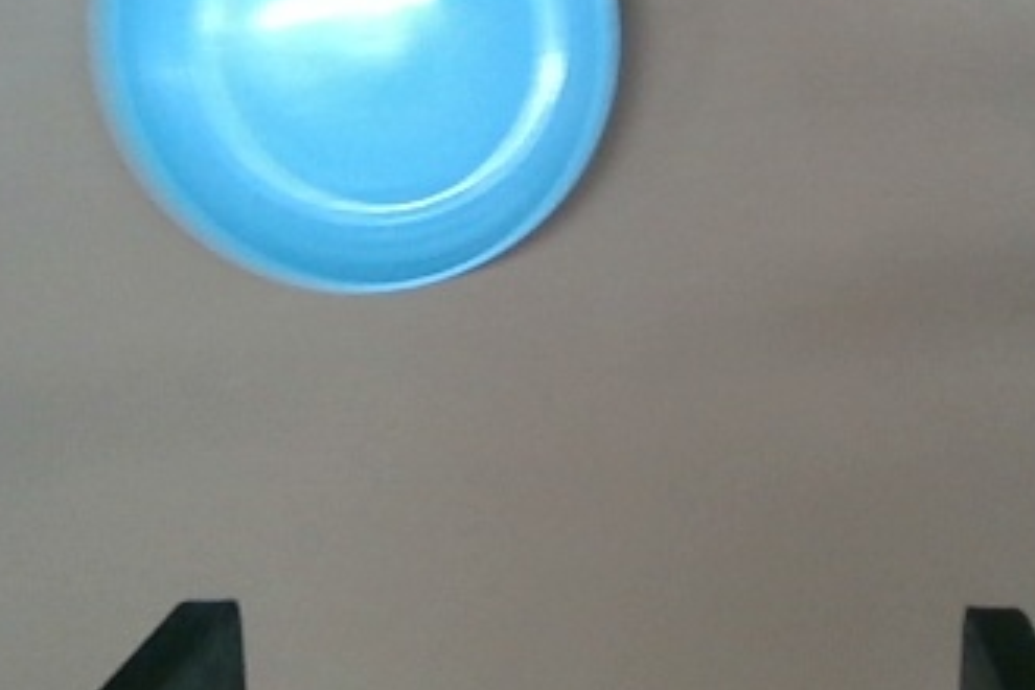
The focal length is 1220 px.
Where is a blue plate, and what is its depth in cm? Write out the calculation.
Position in the image: (359, 4)
Endpoints: (95, 31), (616, 31)
Span in pixels = 616 − 95 = 521 px
Physical span ≈ 20.1 cm
Distance = focal length × physical span / span in pixels = 1220 × 20.1 / 521 = 47.1 cm
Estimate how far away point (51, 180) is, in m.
0.501
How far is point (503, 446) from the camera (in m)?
0.520
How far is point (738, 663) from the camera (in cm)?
53.7
